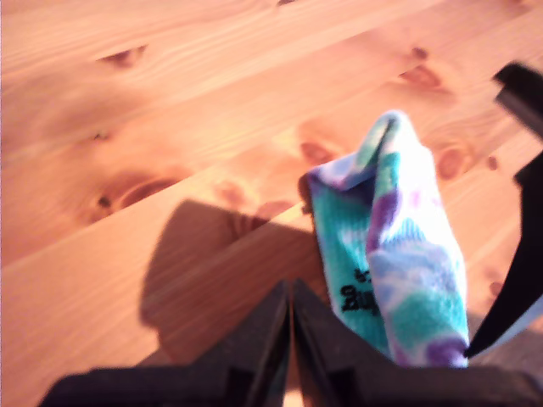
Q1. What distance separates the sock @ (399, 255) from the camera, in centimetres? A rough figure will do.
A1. approx. 19 centimetres

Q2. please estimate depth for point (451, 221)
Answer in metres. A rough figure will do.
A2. approx. 0.27 metres

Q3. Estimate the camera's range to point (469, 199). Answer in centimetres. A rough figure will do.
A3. approx. 29 centimetres

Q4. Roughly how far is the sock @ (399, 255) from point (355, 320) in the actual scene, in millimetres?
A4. approx. 46 millimetres

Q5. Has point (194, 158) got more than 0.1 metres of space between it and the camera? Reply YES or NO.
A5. YES

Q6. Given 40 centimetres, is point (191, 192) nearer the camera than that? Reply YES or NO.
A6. YES

